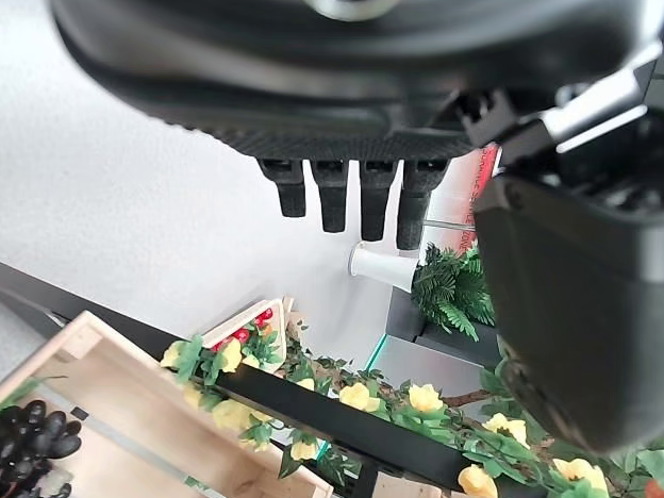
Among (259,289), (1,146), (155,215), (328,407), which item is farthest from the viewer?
(259,289)

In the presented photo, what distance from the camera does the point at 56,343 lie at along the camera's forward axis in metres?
0.326

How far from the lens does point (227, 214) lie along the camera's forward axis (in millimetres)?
1032

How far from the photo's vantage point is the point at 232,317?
1.144 meters

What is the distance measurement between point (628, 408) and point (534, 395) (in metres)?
0.023

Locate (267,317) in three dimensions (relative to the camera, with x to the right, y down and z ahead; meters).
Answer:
(-0.226, 0.242, 1.143)

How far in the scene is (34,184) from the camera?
602mm

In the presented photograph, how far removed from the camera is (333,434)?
281 millimetres

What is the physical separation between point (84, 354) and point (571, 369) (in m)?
0.407

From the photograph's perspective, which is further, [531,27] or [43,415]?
[43,415]

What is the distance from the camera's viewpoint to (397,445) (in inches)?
10.31

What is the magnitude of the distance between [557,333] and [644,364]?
0.015 m

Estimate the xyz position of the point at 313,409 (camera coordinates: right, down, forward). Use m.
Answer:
(-0.017, 0.152, 0.301)

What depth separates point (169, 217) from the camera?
86.1 centimetres

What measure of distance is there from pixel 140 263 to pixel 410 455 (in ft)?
2.560

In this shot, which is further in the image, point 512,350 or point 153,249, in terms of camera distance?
point 153,249

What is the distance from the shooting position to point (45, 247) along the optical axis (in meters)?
0.631

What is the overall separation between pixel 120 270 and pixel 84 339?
50.4 cm

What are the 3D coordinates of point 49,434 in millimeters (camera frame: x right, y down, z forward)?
(-281, 185, 324)

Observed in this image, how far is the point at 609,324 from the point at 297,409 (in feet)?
0.970

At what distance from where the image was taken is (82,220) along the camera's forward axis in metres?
0.680

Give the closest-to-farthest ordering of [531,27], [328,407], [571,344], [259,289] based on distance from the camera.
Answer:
[531,27]
[571,344]
[328,407]
[259,289]

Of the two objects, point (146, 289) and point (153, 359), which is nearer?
point (153, 359)
